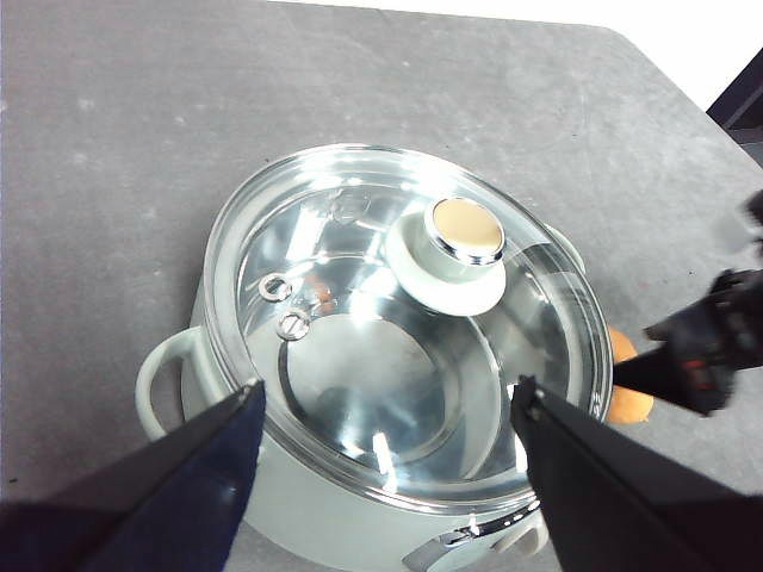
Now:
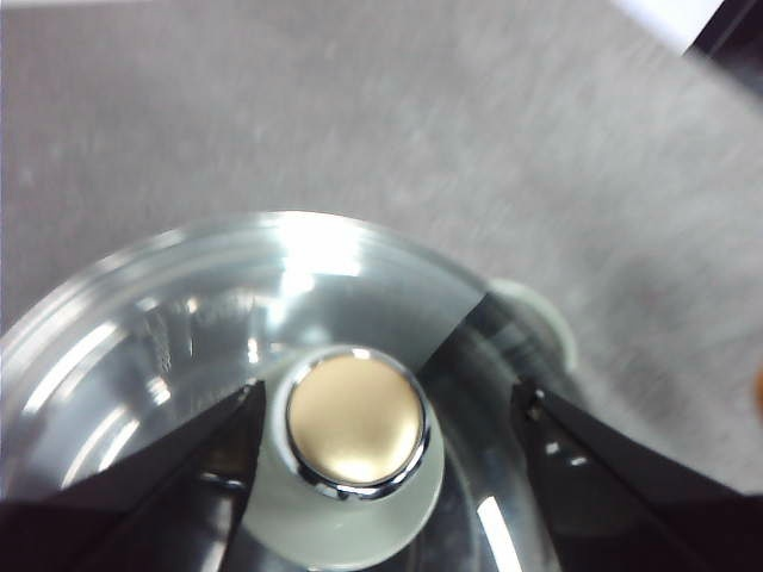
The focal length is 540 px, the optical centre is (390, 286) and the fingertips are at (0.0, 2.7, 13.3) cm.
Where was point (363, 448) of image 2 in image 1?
[472, 240]
